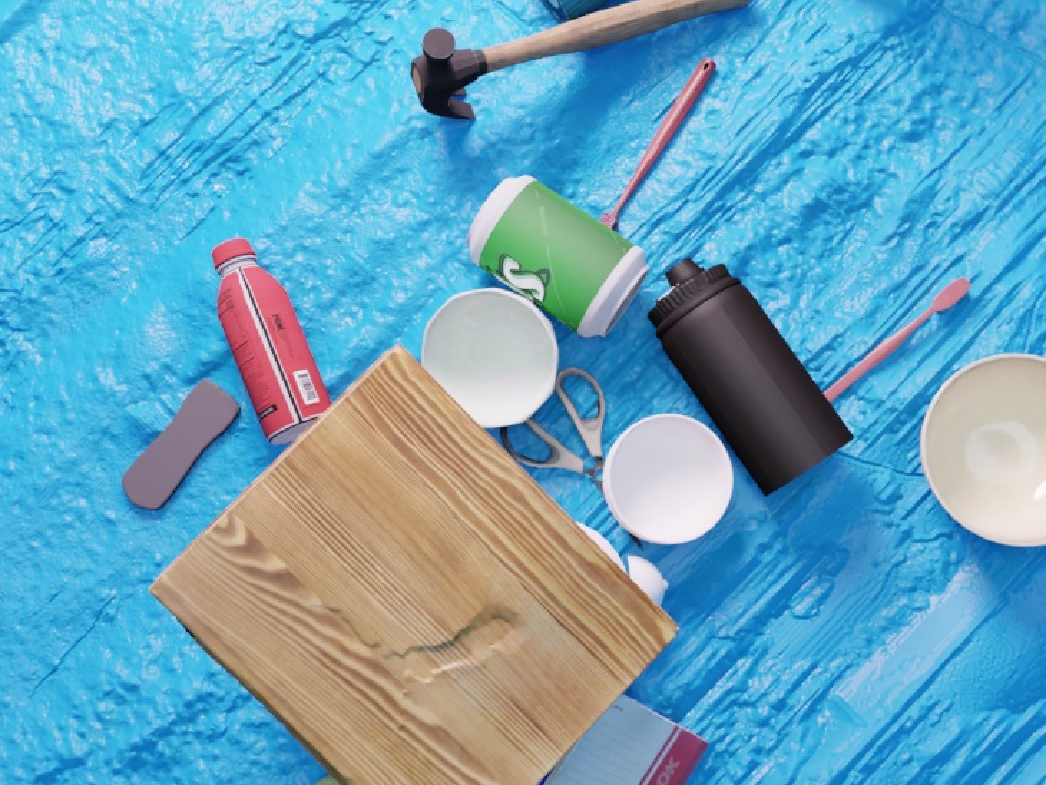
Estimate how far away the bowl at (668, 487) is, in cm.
107.9
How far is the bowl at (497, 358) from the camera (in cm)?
109.8
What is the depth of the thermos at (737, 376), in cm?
107.7
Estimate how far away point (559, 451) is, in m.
1.105
